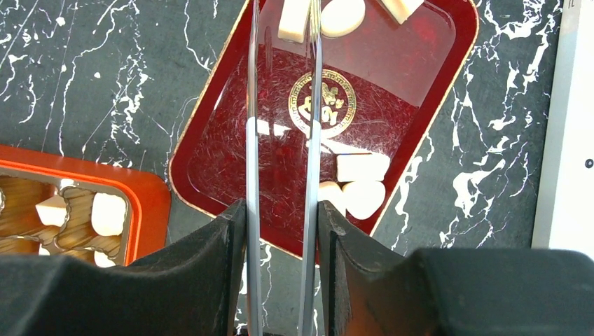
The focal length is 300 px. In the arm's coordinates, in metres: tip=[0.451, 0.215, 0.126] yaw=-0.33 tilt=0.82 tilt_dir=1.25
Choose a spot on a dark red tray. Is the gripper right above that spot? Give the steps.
Dark red tray: at (392, 64)
Going straight down, the gripper lands at: (286, 185)
Offset right in the picture ≈ 0.086 m
Offset up in the picture ≈ 0.099 m
Picture right, in the arm's axes = (cos(yaw), sin(yaw)) = (cos(-0.33), sin(-0.33)) = (0.946, -0.324)
Picture up, in the arm's axes = (-sin(yaw), cos(yaw)) = (0.324, 0.946)
Move = offset right · picture right + offset up · picture up = 0.086 · (0.946, -0.324) + 0.099 · (0.324, 0.946) = (0.113, 0.066) m
Target = tip + move = (0.451, 0.215) + (0.113, 0.066) = (0.564, 0.281) m
Length of the move = √(0.113² + 0.066²) = 0.131 m
Lined up (within 0.02 m)? 0.131 ≥ 0.02, so no
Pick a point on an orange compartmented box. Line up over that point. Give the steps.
Orange compartmented box: at (85, 209)
Going straight down, the gripper lands at: (286, 185)
Offset right in the picture ≈ -0.144 m
Offset up in the picture ≈ -0.014 m
Picture right, in the arm's axes = (cos(yaw), sin(yaw)) = (cos(-0.33), sin(-0.33)) = (0.946, -0.324)
Picture up, in the arm's axes = (-sin(yaw), cos(yaw)) = (0.324, 0.946)
Move = offset right · picture right + offset up · picture up = -0.144 · (0.946, -0.324) + (-0.014) · (0.324, 0.946) = (-0.141, 0.033) m
Target = tip + move = (0.451, 0.215) + (-0.141, 0.033) = (0.310, 0.248) m
Length of the move = √((-0.141)² + 0.033²) = 0.145 m
Already lined up (within 0.02 m)? 0.145 ≥ 0.02, so no
